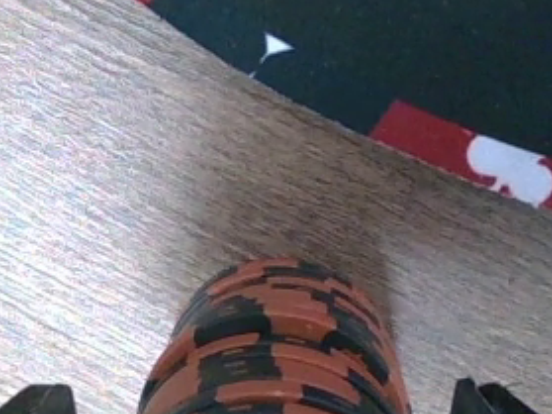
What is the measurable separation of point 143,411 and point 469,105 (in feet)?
0.222

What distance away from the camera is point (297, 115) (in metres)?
0.128

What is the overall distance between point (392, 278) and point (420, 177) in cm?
1.9

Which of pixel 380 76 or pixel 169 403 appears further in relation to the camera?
pixel 380 76

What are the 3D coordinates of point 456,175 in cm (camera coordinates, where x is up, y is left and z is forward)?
(0.5, -2.9, 12.7)

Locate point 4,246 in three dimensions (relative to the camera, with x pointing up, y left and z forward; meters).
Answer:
(-0.007, 0.048, 0.137)

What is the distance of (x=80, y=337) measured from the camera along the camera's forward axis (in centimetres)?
14.1

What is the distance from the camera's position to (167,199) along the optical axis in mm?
133

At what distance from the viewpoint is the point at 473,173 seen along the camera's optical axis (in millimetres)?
126

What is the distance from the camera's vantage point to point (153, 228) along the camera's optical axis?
0.441 ft

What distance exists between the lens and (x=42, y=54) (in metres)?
0.126

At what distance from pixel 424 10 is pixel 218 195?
0.149ft

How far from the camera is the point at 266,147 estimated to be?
0.129m

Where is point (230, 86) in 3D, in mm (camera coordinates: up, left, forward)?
(20, 8, 126)

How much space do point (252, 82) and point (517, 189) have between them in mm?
47

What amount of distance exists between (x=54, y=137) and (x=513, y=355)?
0.290 feet

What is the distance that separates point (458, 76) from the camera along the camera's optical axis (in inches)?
4.79

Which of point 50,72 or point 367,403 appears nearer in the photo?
point 367,403

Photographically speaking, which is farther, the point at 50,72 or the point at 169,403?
the point at 50,72

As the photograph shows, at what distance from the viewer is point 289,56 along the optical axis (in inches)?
4.80
